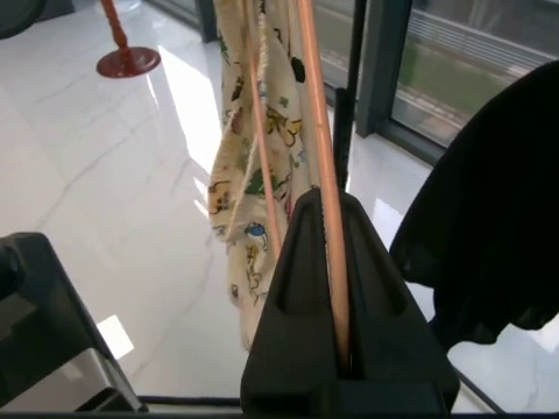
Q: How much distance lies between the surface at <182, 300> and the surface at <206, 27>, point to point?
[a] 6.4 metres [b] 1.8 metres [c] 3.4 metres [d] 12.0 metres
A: b
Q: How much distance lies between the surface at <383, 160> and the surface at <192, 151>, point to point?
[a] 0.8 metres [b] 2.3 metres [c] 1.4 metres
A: a
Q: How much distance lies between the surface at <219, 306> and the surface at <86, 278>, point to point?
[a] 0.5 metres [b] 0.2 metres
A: a
